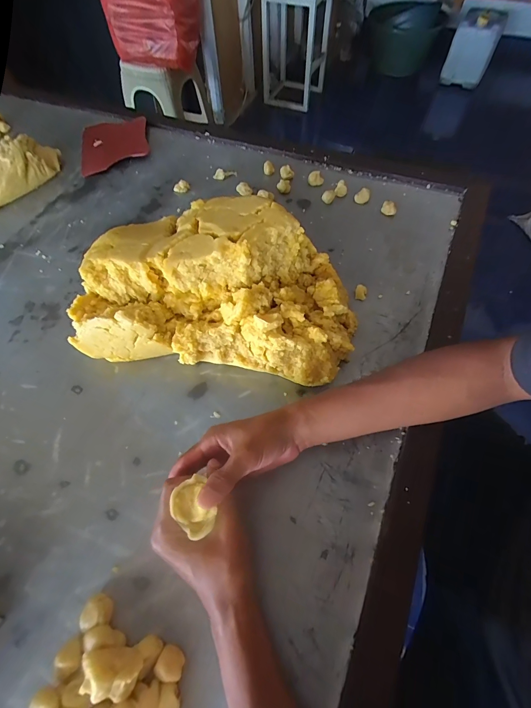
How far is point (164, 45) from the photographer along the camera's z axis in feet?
4.500

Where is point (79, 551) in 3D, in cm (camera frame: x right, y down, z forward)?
(-18.5, 19.7, 32.7)

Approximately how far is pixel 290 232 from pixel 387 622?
0.497 metres

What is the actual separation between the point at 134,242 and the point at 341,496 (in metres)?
0.382

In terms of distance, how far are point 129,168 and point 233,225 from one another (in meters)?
0.386

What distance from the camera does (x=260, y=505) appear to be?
0.336m

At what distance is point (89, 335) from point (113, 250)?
109 mm

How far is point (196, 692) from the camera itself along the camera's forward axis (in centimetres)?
27.8

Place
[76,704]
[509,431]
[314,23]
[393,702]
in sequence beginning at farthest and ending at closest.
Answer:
[314,23] → [509,431] → [393,702] → [76,704]

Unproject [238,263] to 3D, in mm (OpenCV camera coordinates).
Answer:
(-31, -104, 375)

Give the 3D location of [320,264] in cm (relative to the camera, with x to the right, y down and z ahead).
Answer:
(7.6, -12.3, 44.8)

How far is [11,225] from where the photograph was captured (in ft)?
1.848

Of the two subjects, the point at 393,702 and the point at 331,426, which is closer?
the point at 331,426

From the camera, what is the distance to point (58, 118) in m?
0.722

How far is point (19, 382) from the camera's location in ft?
1.354

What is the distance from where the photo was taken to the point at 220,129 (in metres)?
1.965

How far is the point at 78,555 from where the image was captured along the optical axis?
1.067ft

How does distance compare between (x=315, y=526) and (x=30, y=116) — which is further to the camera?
(x=30, y=116)

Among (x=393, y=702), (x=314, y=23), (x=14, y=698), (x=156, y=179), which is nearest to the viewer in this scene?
(x=14, y=698)

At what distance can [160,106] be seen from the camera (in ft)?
5.088

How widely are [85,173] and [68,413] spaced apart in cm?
48.6

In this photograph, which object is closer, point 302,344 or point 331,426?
point 331,426

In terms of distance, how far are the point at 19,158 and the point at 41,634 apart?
0.697 metres
